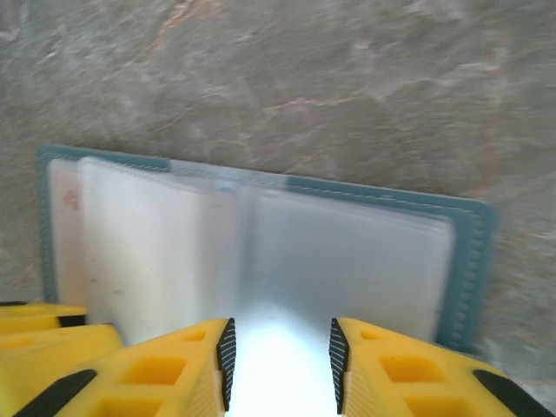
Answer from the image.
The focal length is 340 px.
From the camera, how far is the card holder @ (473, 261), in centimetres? ~9.5 cm
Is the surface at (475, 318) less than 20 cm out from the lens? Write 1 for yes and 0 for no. 1
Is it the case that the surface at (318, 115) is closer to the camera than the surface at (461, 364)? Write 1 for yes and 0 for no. 0
